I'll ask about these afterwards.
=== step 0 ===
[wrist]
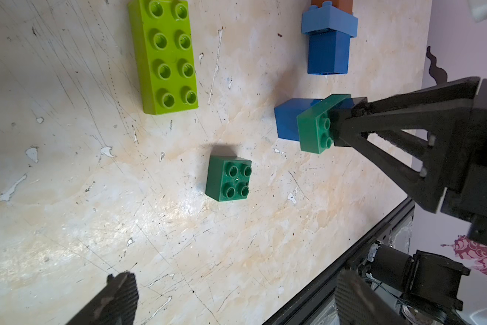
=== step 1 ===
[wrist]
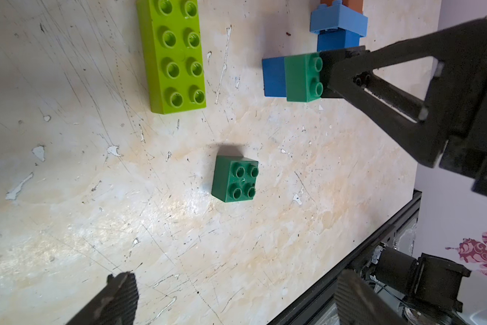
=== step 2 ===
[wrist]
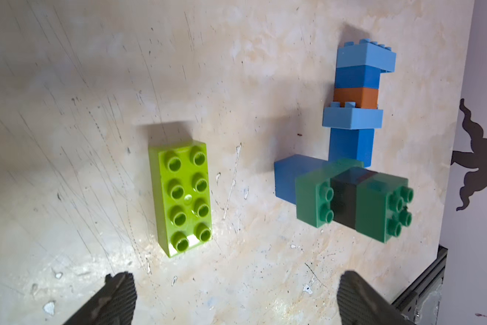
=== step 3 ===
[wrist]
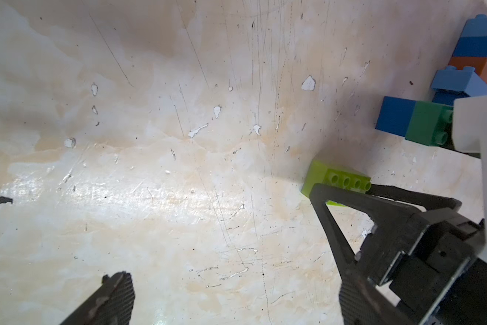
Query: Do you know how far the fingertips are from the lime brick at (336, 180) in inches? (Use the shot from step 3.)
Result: 6.0 inches, roughly.
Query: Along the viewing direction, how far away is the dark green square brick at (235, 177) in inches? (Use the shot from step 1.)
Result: Depth: 7.7 inches.
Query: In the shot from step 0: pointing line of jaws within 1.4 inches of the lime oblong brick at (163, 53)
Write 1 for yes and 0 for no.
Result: 0
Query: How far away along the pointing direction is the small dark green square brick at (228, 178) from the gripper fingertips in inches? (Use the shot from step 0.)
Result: Approximately 4.1 inches.
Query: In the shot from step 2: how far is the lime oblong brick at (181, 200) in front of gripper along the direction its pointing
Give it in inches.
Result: Around 2.2 inches forward.
